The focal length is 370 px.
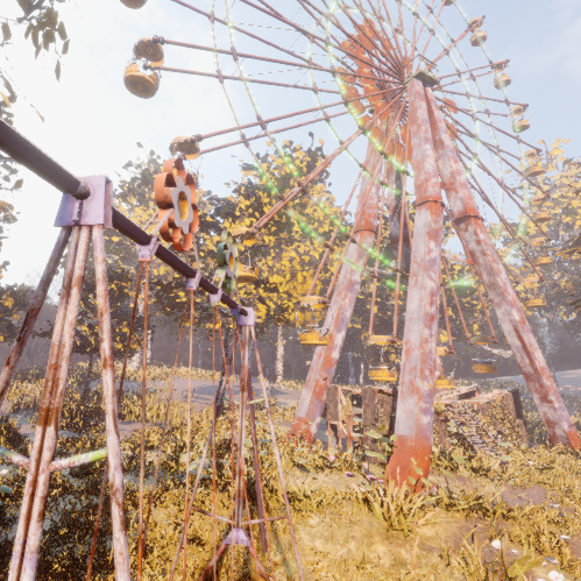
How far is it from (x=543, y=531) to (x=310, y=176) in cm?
1953

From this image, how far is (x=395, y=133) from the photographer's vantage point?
31.1 metres

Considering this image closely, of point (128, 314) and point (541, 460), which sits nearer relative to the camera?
point (541, 460)

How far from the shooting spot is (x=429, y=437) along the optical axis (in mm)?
17773

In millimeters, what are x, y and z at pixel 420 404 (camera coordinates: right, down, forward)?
(5968, 5202, 18295)

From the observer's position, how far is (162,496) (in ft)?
43.8

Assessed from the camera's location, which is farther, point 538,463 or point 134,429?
point 134,429

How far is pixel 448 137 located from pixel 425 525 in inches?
997

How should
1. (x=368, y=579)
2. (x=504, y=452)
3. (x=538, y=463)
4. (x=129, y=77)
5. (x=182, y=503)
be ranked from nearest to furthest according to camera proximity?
(x=368, y=579) → (x=182, y=503) → (x=129, y=77) → (x=538, y=463) → (x=504, y=452)

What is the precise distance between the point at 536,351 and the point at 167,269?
2025 inches

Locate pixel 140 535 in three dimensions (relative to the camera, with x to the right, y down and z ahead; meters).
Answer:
(-1.35, 2.16, 3.39)

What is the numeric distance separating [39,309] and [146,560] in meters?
10.5

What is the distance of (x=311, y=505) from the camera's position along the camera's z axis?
1147cm

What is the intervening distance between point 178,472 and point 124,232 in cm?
1625

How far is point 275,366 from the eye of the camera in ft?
194

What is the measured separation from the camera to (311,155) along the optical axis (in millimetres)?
56371

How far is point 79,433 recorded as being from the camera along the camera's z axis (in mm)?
23254

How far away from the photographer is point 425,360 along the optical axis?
63.2 feet

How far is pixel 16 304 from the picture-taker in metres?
35.1

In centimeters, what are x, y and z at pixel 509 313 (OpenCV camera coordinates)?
(1430, 138, 2595)

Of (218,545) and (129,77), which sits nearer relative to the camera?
(218,545)

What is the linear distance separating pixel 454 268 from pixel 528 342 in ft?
108

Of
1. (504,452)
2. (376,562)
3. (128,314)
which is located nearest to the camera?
(376,562)
